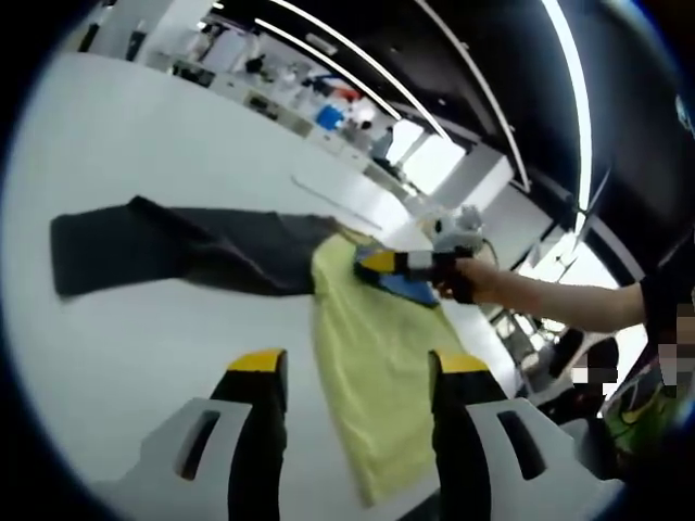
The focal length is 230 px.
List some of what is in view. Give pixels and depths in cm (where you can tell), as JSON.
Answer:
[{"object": "thin strip", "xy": [331, 201], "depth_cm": 53.8}, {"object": "white table", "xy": [141, 163]}]

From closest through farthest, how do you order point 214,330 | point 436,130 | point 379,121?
point 214,330 → point 436,130 → point 379,121

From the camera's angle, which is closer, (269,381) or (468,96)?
(269,381)

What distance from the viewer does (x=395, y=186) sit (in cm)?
280.0

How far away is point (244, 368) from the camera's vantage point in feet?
0.269

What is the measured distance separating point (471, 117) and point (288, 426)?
4.766 meters

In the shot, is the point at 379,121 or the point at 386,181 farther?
the point at 379,121

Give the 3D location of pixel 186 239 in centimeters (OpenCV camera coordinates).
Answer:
(-15.6, -1.5, 16.9)

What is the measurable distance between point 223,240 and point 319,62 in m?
6.428

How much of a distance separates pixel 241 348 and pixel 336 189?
54.9 centimetres

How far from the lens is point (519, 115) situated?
7.235 ft

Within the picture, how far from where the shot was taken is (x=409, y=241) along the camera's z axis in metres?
0.765

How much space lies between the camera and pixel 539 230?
3.505 meters

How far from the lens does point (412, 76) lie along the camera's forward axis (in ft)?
11.283

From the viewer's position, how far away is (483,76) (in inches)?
79.79

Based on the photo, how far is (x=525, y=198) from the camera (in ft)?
12.597

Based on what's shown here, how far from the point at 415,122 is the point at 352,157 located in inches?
170.58

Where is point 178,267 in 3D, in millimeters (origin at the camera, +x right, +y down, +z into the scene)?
(-152, 10, 154)
